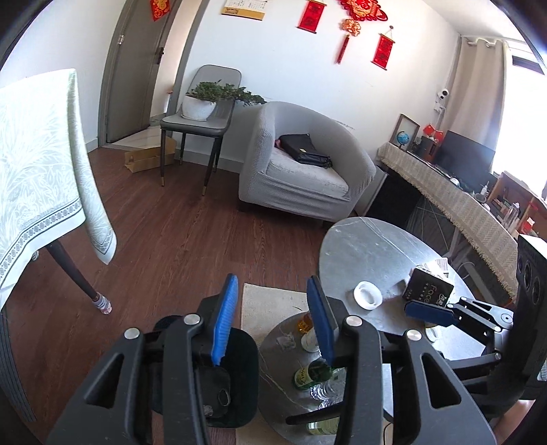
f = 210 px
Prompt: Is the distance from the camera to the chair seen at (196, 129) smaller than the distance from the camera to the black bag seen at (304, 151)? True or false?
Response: True

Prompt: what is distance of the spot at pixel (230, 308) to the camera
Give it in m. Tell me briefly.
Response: Looks like 0.10 meters.

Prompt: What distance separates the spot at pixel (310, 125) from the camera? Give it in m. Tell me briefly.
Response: About 1.38 meters.

